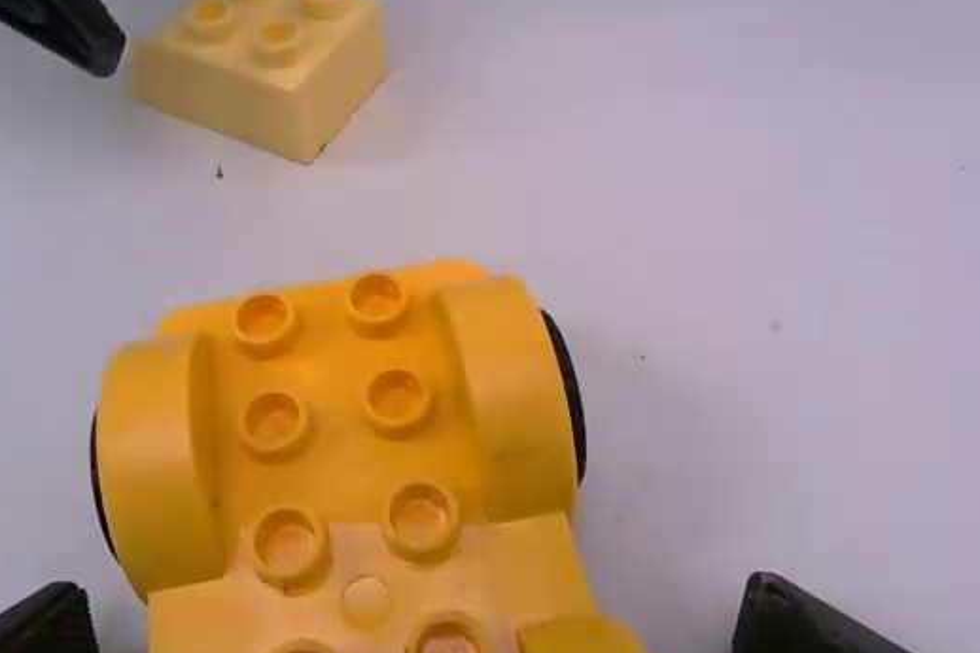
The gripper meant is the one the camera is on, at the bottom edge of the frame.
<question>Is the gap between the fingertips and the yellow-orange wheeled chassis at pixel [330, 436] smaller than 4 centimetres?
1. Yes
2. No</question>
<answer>1. Yes</answer>
